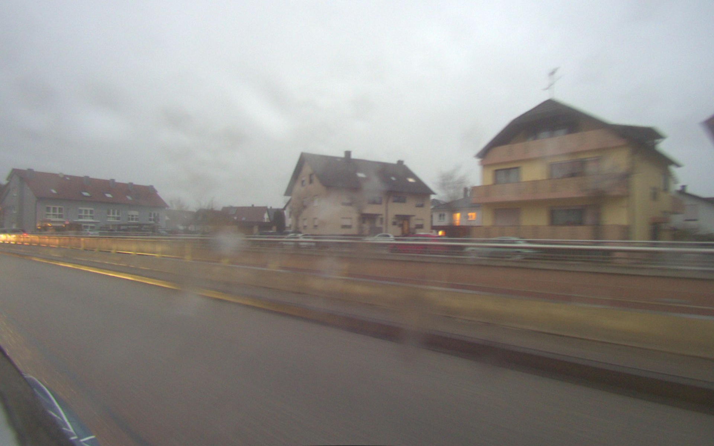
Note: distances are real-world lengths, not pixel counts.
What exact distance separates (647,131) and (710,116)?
6.82 metres

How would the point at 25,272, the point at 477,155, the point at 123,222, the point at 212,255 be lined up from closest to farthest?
1. the point at 212,255
2. the point at 25,272
3. the point at 477,155
4. the point at 123,222

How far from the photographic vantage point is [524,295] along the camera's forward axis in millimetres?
12485

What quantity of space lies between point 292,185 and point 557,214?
35151 millimetres

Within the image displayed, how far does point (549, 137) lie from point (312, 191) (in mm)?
27621

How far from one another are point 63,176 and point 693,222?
302ft

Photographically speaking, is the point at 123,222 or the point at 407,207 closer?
the point at 407,207

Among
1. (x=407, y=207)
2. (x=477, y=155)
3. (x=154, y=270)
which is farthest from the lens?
(x=407, y=207)

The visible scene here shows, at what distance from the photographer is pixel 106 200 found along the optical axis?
66.5 m

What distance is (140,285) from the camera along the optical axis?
10.0 metres

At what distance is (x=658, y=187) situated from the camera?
25524 millimetres

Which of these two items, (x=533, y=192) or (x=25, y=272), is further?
(x=533, y=192)

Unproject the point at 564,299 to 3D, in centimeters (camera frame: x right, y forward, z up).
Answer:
(670, 1168, -237)

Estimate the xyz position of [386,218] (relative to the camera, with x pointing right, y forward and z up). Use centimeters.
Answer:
(445, 4648, 41)

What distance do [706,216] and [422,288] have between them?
4649 cm

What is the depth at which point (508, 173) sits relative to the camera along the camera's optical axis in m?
26.2

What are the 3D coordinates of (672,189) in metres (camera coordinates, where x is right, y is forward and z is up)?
(24.57, 28.43, 2.42)

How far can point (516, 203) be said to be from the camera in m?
25.5

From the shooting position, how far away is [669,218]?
80.6 feet

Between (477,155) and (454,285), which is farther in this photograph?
(477,155)

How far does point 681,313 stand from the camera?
991cm

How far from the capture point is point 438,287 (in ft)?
47.8

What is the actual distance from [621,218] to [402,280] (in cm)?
1437
